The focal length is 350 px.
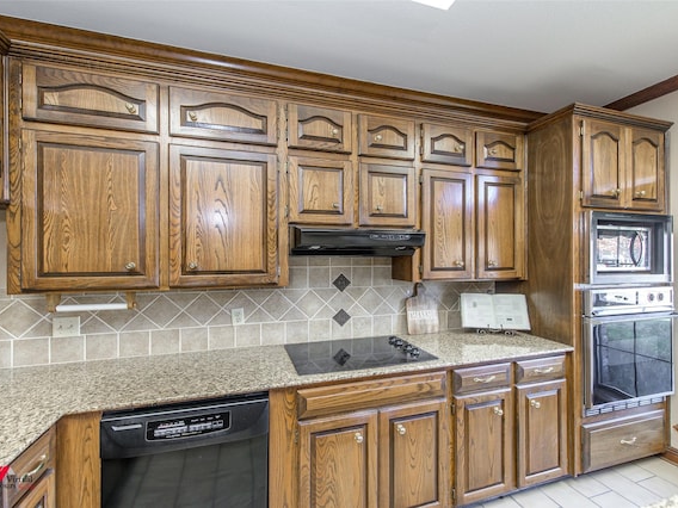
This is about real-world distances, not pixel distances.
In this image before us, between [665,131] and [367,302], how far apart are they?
234cm

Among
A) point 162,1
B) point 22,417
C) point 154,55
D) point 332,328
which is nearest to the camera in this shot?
point 22,417

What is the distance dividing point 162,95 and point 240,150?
432 millimetres

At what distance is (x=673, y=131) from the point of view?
7.51 feet

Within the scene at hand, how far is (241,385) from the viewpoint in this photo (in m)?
1.55

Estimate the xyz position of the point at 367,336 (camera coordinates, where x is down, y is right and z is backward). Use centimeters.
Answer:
(57, 20, -239)

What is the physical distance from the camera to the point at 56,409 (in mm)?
1322

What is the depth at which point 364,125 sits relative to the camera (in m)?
2.04

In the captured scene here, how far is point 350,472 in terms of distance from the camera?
1.68m

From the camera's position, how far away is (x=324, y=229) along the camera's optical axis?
6.17 feet

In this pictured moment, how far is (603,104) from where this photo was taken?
2.57 m

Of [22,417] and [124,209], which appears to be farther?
[124,209]

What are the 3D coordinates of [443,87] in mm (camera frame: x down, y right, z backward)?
(-1099, 692, -2273)

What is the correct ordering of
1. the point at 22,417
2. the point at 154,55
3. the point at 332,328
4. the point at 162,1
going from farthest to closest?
the point at 332,328, the point at 154,55, the point at 162,1, the point at 22,417

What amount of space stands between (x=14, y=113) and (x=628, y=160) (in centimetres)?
336

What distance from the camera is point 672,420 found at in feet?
7.58

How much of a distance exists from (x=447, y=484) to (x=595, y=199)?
1.90 m

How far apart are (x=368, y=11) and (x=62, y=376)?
7.30ft

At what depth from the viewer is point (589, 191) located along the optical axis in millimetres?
2118

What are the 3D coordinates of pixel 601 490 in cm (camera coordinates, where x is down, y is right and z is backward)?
(142, 158, -205)

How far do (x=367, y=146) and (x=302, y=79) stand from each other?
575mm

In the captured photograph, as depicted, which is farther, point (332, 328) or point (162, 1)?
point (332, 328)

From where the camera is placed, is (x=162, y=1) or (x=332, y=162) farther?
(x=332, y=162)
